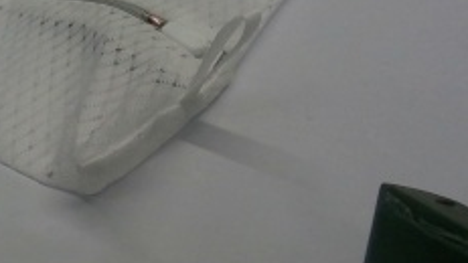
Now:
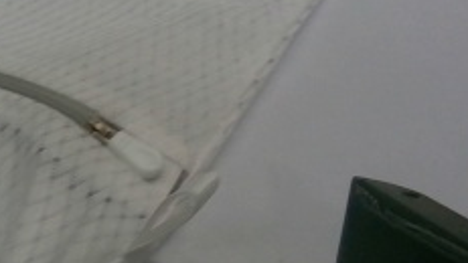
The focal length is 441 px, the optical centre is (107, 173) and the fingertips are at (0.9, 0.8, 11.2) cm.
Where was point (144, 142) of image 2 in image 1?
[190, 29]
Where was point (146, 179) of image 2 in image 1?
[194, 54]
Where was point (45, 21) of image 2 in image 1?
out of view
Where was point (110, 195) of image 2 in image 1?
[164, 66]
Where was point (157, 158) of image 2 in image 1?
[201, 40]
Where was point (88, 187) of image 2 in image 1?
[145, 61]
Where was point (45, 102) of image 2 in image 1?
[105, 3]
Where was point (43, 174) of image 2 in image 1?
[108, 52]
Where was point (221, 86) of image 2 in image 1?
out of view
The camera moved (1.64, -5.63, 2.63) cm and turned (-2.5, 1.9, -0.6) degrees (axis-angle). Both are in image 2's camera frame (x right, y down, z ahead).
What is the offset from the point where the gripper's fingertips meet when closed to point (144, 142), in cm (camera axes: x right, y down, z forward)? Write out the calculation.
In image 1: (190, 29)
Lens distortion: small
With the camera's turn undone = (190, 29) rotated by (2.5, -1.9, 0.6) degrees = (178, 9)
Parallax in y = 9 - 142 = -133 px
Pixels from centre = 9 - 173 = -164 px
Depth = (focal length * move down - pixels from centre * move ahead) / parallax = (441 * (-5.63) - (-164) * 2.63) / (-133) = (-2482.83 - (-431.32)) / (-133) = -2051.51 / (-133) = 15.4 cm
Right of the camera = (x - centre x) * depth / focal length = (144 - 107) * 15.4 / 441 = 1.3 cm
Down from the camera = (y - centre y) * depth / focal length = (142 - 173) * 15.4 / 441 = -1.1 cm
From the fingertips = (right, down, depth) - fingertips = (1.3, -1.1, 15.4) - (0.9, 0.8, 11.2) = (0.4, -1.9, 4.2) cm
Between the fingers? no
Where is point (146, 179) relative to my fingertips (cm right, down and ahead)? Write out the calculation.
In image 1: (194, 54)
Lens distortion: small
With the camera's turn undone = (194, 54) rotated by (2.5, -1.9, 0.6) degrees = (181, 35)
Parallax in y = 35 - 179 = -144 px
Pixels from centre = 35 - 173 = -138 px
Depth = (focal length * move down - pixels from centre * move ahead) / parallax = (441 * (-5.63) - (-138) * 2.63) / (-144) = (-2482.83 - (-362.94)) / (-144) = -2119.89 / (-144) = 14.7 cm
Right of the camera = (x - centre x) * depth / focal length = (146 - 107) * 14.7 / 441 = 1.3 cm
Down from the camera = (y - centre y) * depth / focal length = (179 - 173) * 14.7 / 441 = 0.2 cm
From the fingertips = (right, down, depth) - fingertips = (1.3, 0.2, 14.7) - (0.9, 0.8, 11.2) = (0.4, -0.6, 3.5) cm
Between the fingers? no
